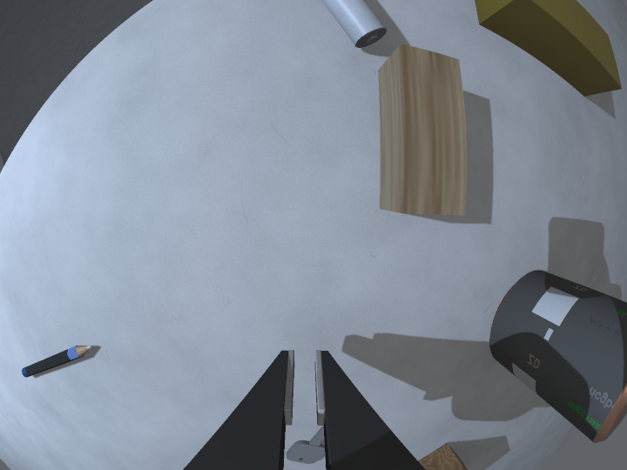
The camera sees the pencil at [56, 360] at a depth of 0.11 m.
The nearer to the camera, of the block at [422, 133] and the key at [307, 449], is the block.
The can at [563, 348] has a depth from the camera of 0.09 m.
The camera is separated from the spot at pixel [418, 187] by 0.10 m.
